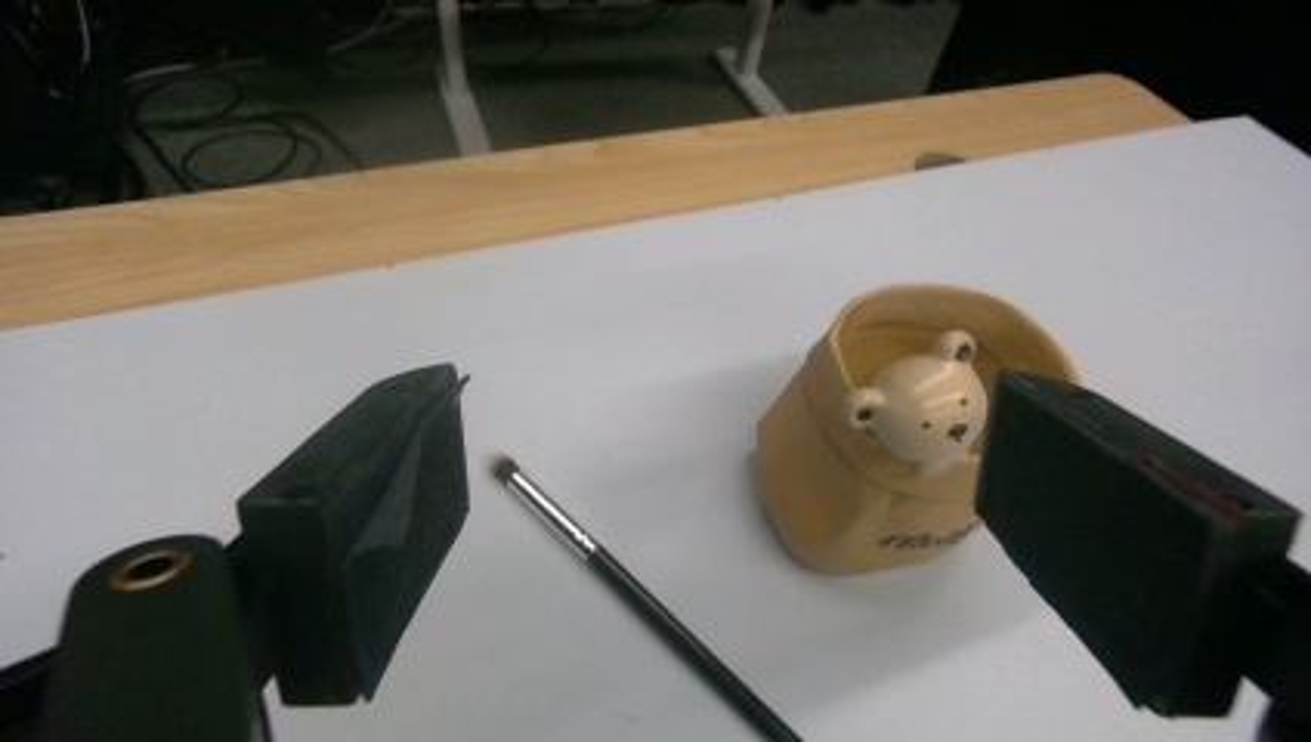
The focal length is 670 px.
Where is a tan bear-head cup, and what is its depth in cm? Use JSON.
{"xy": [870, 425], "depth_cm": 16.8}
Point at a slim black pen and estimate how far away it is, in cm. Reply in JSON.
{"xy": [589, 548], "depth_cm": 22.8}
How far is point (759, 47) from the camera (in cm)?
166.1
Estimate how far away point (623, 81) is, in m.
1.692
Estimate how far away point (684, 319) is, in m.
0.299
